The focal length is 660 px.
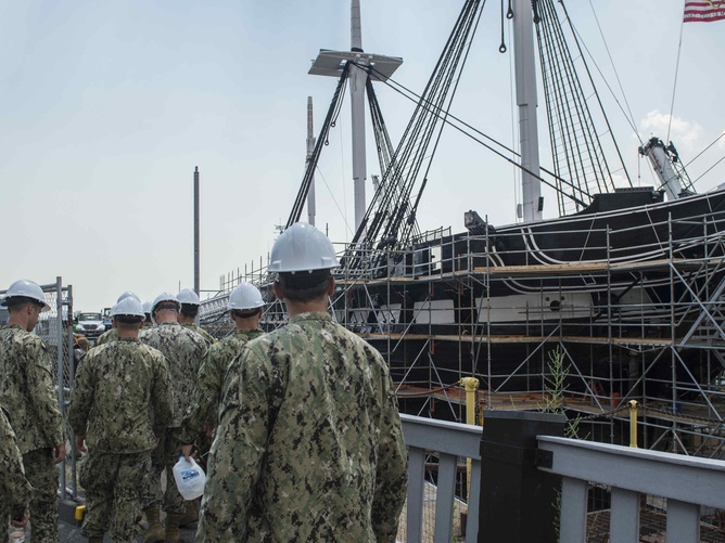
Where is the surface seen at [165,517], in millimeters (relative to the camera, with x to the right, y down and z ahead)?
(-1809, 2266, 6051)

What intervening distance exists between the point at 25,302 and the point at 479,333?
12.3 metres

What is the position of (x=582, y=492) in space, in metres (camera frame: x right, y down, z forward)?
(0.99, 1.00, 2.94)

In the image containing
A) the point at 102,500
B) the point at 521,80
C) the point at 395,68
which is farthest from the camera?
the point at 395,68

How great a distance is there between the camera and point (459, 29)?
22.7m

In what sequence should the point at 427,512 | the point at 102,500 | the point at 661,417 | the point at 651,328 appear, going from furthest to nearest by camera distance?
1. the point at 651,328
2. the point at 661,417
3. the point at 427,512
4. the point at 102,500

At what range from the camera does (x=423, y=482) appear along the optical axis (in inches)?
153

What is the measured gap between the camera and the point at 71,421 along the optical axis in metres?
5.12

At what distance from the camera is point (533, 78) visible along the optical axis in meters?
17.5

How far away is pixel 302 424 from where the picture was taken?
7.44 ft

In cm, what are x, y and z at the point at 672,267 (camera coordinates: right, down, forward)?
(583, -8, 1239)

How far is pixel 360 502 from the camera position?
2337 millimetres

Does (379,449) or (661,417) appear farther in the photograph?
(661,417)

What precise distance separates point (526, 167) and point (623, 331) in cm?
486

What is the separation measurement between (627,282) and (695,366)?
7.49 feet

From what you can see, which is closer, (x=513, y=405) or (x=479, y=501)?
(x=479, y=501)

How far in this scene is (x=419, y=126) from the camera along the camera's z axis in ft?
79.7

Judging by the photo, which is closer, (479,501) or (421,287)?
(479,501)

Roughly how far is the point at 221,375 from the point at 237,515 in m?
2.86

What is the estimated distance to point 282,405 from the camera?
88.7 inches

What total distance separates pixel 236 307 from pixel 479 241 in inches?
465

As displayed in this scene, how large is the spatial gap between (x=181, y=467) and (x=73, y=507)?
3.09m

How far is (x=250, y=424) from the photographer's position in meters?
2.20
